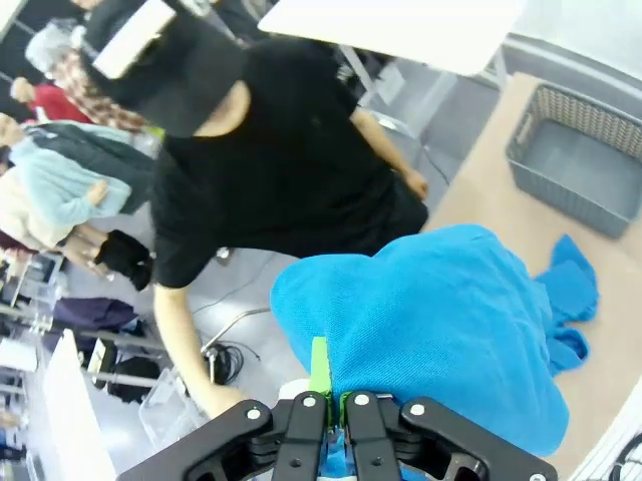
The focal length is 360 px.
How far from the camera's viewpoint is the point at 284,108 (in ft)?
2.060

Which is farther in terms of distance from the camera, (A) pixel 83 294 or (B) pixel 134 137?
(A) pixel 83 294

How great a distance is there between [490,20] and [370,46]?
418 millimetres

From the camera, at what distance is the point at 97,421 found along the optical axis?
2710mm

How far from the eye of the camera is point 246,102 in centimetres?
59.0

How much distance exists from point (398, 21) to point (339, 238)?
32.67 inches

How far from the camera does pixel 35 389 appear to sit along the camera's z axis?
13.053 ft

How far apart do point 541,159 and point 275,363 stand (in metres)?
1.666

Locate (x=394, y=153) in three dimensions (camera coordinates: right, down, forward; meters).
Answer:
(0.185, -0.228, 0.917)

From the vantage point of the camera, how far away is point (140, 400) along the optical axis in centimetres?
232.5

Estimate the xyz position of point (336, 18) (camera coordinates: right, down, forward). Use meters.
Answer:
(0.051, -0.895, 1.274)

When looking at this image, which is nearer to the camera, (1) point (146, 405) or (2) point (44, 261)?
(1) point (146, 405)

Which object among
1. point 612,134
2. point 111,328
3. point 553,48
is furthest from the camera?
point 111,328

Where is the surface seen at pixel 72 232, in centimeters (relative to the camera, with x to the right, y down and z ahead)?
(-193.7, -6.4, 234.5)

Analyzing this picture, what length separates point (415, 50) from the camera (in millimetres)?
1013

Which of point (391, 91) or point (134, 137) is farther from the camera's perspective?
point (391, 91)

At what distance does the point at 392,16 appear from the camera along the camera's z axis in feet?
3.678

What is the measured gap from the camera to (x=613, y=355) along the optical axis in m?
0.520

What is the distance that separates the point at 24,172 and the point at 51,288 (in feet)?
12.676

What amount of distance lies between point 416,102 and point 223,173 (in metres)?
1.738

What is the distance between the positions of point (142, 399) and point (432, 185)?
8.106 feet

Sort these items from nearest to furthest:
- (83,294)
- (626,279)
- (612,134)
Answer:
1. (626,279)
2. (612,134)
3. (83,294)

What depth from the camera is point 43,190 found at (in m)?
1.293
